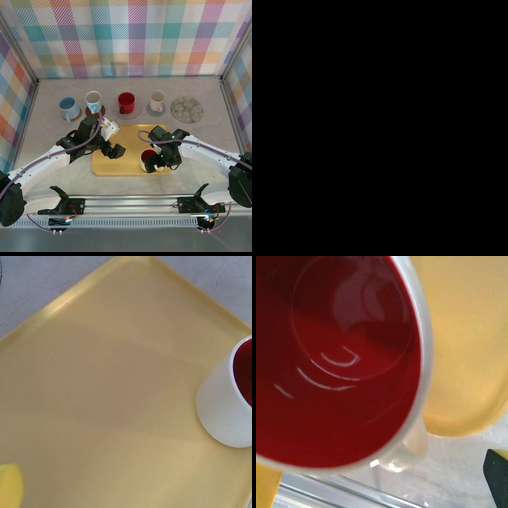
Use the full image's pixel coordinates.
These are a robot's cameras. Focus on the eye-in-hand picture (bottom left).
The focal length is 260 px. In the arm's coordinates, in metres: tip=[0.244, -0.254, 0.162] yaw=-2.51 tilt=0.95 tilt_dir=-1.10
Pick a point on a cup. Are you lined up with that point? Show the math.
Cup: pixel (251, 412)
Going straight down, the gripper lands at: (114, 497)
Gap right in the picture ≈ 0.088 m
Gap up in the picture ≈ 0.054 m
Picture right, in the arm's axes = (cos(yaw), sin(yaw)) = (cos(-2.51), sin(-2.51)) = (-0.807, -0.590)
Picture up, in the arm's axes = (-sin(yaw), cos(yaw)) = (0.590, -0.807)
Move = gap right × picture right + gap up × picture up = 0.088 × (-0.807, -0.590) + 0.054 × (0.590, -0.807) = (-0.039, -0.095) m
New position = tip + move = (0.244, -0.254) + (-0.039, -0.095) = (0.205, -0.349) m
Length of the move = √((-0.039)² + (-0.095)²) = 0.103 m
Lined up (within 0.02 m)? 0.103 ≥ 0.02, so no
